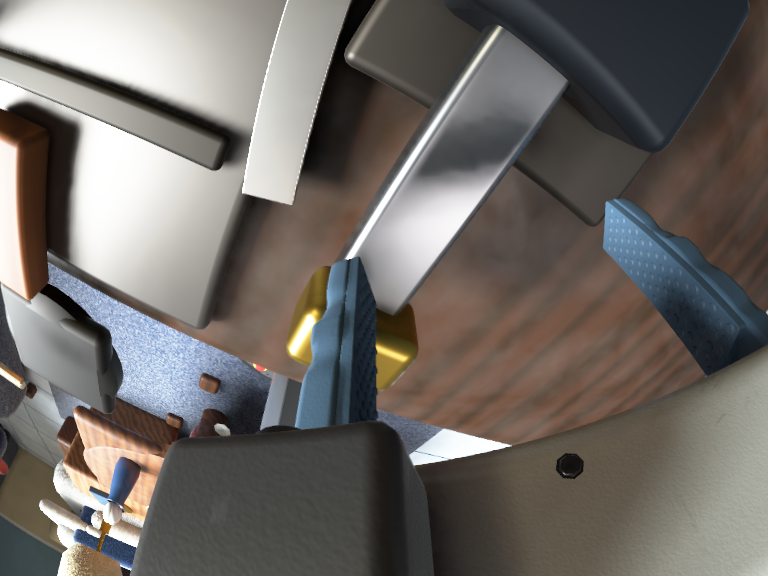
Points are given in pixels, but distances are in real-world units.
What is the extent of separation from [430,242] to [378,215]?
2.3 cm

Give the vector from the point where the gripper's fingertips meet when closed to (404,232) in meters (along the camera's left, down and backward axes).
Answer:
(-0.013, -0.017, 0.002)

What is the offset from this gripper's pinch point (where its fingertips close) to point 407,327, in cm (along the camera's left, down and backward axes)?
(-1.6, 2.1, -2.0)

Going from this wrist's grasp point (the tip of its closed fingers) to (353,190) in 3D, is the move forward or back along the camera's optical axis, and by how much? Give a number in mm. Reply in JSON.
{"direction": "forward", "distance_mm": 55}

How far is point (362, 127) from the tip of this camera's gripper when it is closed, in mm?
86

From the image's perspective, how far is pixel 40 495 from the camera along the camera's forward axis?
235.6cm

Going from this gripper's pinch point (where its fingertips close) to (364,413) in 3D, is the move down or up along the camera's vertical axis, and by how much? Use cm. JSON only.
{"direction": "down", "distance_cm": 3.5}

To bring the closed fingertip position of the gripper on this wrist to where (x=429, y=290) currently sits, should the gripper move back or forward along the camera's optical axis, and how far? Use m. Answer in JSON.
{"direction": "forward", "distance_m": 0.095}

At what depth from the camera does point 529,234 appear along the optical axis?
20.8 centimetres

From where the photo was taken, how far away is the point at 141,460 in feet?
3.122

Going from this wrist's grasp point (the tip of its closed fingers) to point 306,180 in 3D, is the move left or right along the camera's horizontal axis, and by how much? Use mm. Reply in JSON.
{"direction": "left", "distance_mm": 37}

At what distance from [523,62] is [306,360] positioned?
0.462 ft

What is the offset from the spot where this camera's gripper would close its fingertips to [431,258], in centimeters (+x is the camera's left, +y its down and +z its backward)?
(-2.4, -0.8, -0.4)

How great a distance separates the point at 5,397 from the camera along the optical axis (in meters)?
1.271

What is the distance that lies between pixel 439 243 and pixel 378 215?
0.026 m

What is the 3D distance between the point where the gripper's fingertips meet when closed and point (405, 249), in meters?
0.018

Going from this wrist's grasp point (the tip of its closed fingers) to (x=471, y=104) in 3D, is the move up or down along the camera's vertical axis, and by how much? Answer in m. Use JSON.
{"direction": "up", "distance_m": 0.057}

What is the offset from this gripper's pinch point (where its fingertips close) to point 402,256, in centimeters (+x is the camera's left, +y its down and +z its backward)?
(-1.3, -0.9, -0.4)

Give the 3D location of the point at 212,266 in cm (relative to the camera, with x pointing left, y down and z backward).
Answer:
(10.3, -1.3, -20.0)

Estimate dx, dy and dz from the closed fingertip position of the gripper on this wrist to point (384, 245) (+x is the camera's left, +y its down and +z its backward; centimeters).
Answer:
(-0.6, -1.3, -0.1)
